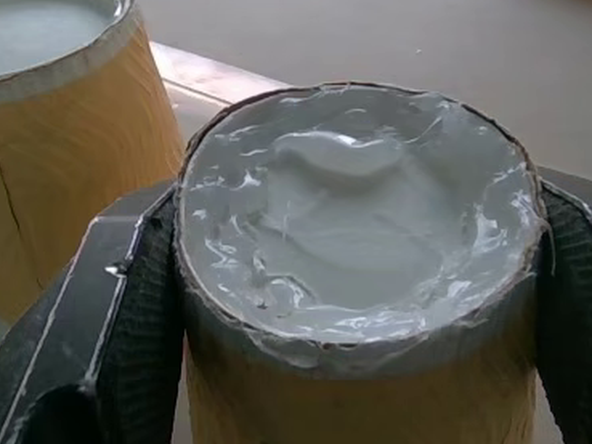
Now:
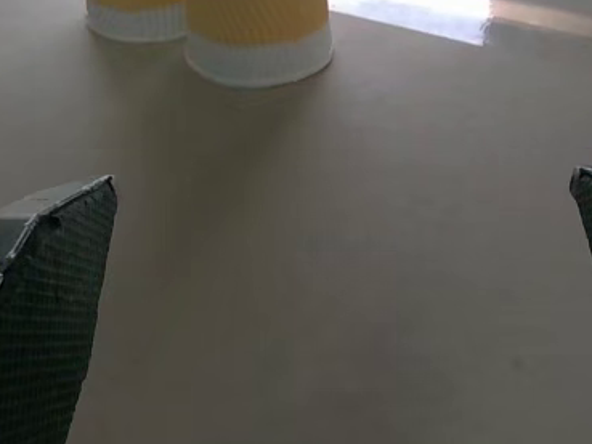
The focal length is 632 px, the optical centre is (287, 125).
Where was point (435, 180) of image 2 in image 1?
out of view
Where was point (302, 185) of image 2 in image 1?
out of view
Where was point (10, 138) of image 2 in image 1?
out of view
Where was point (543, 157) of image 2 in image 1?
out of view
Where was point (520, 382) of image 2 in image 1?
out of view
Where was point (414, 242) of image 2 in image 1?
out of view
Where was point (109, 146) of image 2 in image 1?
out of view
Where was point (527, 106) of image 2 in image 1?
out of view
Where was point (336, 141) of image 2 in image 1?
out of view
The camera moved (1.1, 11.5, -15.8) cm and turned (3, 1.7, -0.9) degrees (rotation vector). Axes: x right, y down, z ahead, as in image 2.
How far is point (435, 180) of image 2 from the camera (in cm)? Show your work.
Match in image 1: out of view, so can't triangulate
Estimated depth ~ 22.9 cm
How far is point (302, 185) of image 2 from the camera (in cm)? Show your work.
Match in image 1: out of view, so can't triangulate
Estimated depth ~ 22.9 cm
